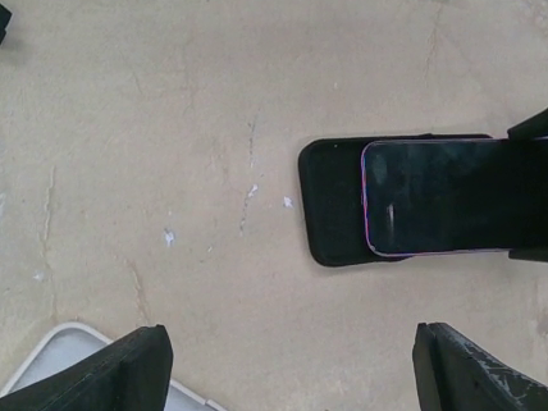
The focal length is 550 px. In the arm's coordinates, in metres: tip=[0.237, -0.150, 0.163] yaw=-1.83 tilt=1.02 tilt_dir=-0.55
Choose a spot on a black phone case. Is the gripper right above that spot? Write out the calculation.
Black phone case: pixel (332, 185)
Spot straight below the gripper: (179, 322)
Offset right in the picture: about 0.086 m
Offset up in the picture: about 0.081 m
Picture right, in the arm's axes = (cos(yaw), sin(yaw)) = (cos(-1.83), sin(-1.83)) = (-0.256, -0.967)
Picture up, in the arm's axes = (-sin(yaw), cos(yaw)) = (0.967, -0.256)
Move = offset right * picture right + offset up * picture up = 0.086 * (-0.256, -0.967) + 0.081 * (0.967, -0.256) = (0.056, -0.104) m
New position = tip + move = (0.237, -0.150) + (0.056, -0.104) = (0.293, -0.254) m
Distance to move = sqrt(0.056^2 + (-0.104)^2) = 0.118 m
Lined up (within 0.02 m)? 0.118 >= 0.02, so no
